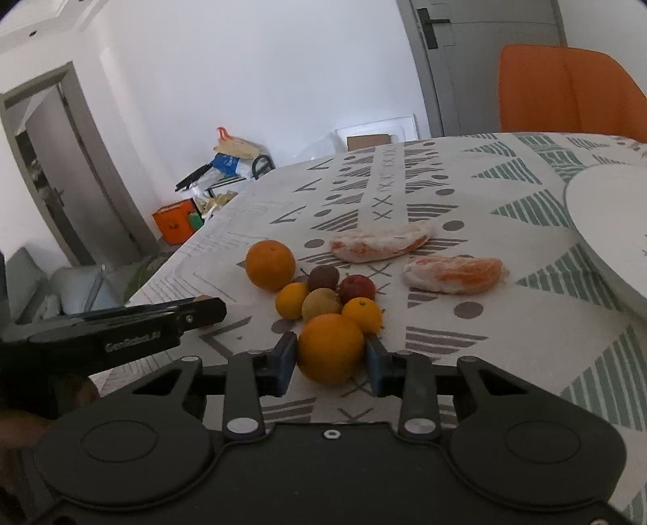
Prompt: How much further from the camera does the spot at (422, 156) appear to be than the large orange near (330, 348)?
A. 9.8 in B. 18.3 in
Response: A

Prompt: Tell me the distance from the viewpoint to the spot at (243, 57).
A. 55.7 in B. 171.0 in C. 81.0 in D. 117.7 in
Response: A

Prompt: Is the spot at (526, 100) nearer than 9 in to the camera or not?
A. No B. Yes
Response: A

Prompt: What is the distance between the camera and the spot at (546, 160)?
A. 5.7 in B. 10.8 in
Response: B

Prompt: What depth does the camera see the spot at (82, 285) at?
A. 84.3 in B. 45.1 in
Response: B

